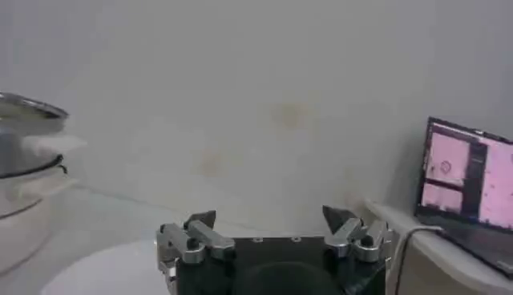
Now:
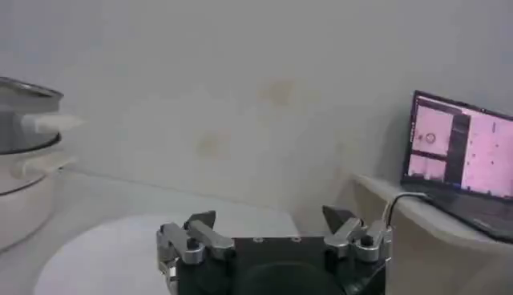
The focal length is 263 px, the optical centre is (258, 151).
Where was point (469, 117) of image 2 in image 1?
[486, 146]
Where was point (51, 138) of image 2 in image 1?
[52, 159]
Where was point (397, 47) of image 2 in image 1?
[411, 73]
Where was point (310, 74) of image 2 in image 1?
[321, 97]
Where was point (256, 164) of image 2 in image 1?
[263, 188]
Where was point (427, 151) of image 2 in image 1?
[442, 181]
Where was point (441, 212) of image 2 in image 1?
[460, 249]
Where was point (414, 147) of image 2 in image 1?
[427, 176]
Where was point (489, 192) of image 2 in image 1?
[509, 227]
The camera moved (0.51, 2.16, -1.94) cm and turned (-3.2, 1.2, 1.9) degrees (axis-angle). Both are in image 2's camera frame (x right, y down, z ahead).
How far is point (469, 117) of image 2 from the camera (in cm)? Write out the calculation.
Same point in image 1: (486, 146)
Lens distortion: small
Corrected for the turn = (486, 146) rotated by (3.2, -1.2, -1.9) degrees = (477, 124)
Shift in x = 477 - 469 = 8 px, too small to triangulate
Depth: about 68.5 cm
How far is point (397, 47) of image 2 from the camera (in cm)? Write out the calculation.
Same point in image 1: (411, 73)
Lens distortion: small
Corrected for the turn = (411, 73) rotated by (3.2, -1.2, -1.9) degrees = (404, 53)
Shift in x = 404 - 397 = 7 px, too small to triangulate
Depth: about 67.2 cm
